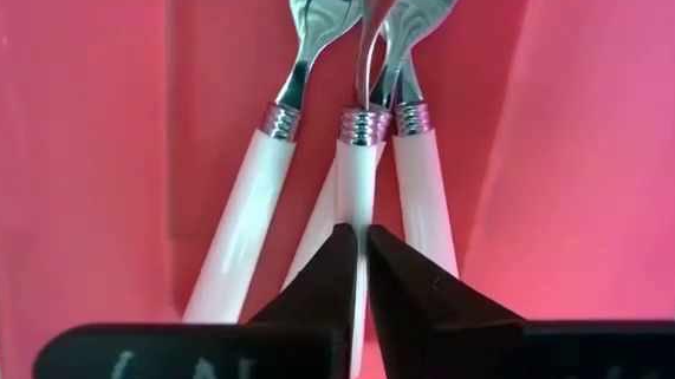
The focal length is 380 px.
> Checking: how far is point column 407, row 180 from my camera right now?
Its depth is about 4.7in.
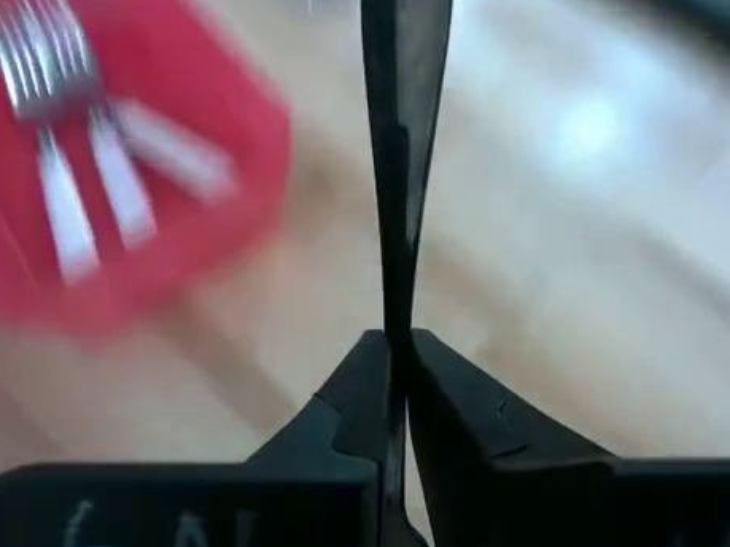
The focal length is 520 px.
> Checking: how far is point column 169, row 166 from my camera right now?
Its depth is about 9.6in.
